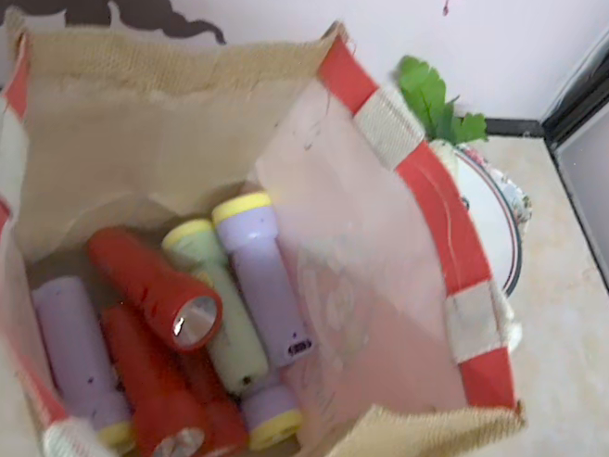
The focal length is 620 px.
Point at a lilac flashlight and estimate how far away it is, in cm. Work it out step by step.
Position in the image: (245, 220)
Endpoints: (238, 197), (288, 364)
Size in pixels = sqrt((288 - 238)^2 + (364 - 197)^2) = 174 px
Real size: about 12.2 cm
Distance = focal length * real size / size in pixels = 620 * 12.2 / 174 = 43.5 cm
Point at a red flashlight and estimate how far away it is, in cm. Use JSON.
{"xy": [164, 409], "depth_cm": 40.6}
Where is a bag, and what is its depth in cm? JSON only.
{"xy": [127, 131], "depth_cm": 34.1}
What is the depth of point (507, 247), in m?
0.680
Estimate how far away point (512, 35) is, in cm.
73.6
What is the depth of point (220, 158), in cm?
41.6
